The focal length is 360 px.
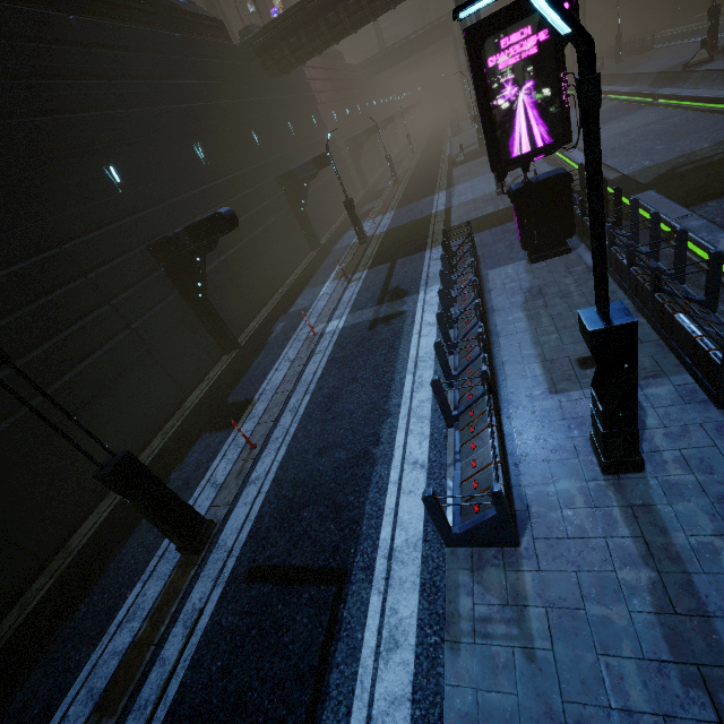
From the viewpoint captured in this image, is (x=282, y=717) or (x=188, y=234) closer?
(x=282, y=717)

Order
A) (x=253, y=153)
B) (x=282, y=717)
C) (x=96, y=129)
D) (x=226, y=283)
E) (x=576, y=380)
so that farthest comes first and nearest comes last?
(x=253, y=153) > (x=226, y=283) > (x=96, y=129) > (x=576, y=380) > (x=282, y=717)

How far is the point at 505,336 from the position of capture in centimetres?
870

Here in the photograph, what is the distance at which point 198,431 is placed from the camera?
11.0 metres

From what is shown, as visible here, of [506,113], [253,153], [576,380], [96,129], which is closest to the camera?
[576,380]

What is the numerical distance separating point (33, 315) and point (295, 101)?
85.6 ft

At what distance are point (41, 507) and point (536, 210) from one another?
49.3 feet

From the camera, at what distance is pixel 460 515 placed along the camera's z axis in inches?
213

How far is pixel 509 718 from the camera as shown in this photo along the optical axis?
12.1 ft

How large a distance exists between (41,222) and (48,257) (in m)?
1.14

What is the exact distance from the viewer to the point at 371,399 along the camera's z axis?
28.9 feet

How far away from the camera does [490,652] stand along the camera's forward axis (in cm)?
415

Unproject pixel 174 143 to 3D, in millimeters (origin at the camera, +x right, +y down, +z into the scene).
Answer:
(-8012, -9368, 15492)

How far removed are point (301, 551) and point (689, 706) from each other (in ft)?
16.3

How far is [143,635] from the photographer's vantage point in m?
6.12

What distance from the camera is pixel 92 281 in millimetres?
11062

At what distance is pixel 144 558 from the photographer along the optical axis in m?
7.60

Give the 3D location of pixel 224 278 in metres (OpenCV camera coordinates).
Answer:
(-6.18, -3.74, 16.27)

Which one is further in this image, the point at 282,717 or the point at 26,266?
the point at 26,266

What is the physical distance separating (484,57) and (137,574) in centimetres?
1375

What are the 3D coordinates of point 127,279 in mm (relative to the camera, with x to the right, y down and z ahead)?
(-7771, -2715, 11984)

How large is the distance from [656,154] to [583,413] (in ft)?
59.3
